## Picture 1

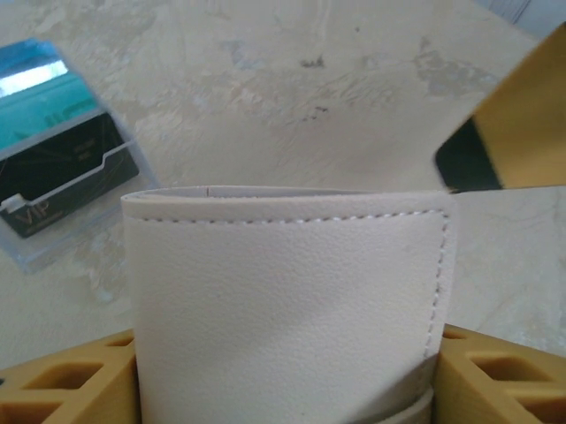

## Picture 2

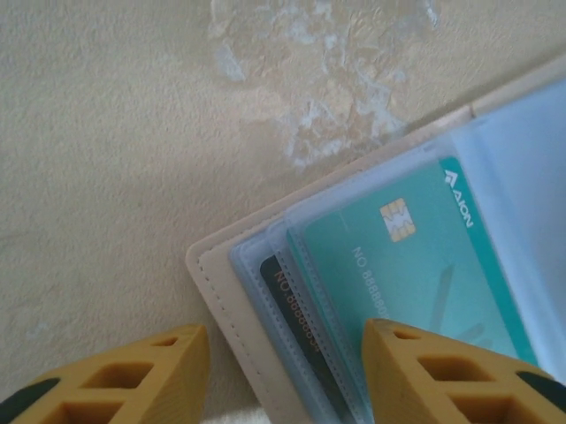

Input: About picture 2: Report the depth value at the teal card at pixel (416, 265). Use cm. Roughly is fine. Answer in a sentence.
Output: In camera coordinates, the teal card at pixel (416, 265) has a depth of 10 cm.
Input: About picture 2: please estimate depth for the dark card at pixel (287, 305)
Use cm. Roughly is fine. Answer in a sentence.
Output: The distance from the camera to the dark card at pixel (287, 305) is 9 cm.
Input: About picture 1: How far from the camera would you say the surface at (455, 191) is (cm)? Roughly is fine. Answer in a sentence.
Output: Along the camera's viewing axis, the surface at (455, 191) is 12 cm out.
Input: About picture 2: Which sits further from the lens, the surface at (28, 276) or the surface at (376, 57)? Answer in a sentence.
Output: Of the surface at (376, 57) and the surface at (28, 276), the more distant from the viewpoint is the surface at (376, 57).
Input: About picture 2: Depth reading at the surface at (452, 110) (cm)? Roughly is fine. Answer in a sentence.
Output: The range from the camera to the surface at (452, 110) is 12 cm.
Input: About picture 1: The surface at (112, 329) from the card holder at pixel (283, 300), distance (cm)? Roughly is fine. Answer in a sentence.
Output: The estimated distance from the card holder at pixel (283, 300) to the surface at (112, 329) is 20 cm.
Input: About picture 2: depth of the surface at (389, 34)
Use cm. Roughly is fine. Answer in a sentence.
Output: Judging by eye, the surface at (389, 34) is 11 cm from the camera.
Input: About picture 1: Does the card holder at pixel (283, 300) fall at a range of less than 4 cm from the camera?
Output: No.
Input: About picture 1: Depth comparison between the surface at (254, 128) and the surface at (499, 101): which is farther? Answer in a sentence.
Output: Between the surface at (254, 128) and the surface at (499, 101), the greater distance from the camera belongs to the surface at (254, 128).
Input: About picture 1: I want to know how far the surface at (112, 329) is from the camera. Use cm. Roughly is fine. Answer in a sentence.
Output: Judging by eye, the surface at (112, 329) is 22 cm from the camera.
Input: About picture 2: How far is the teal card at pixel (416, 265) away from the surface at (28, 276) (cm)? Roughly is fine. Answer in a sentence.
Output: distance from the teal card at pixel (416, 265) to the surface at (28, 276) is roughly 11 cm
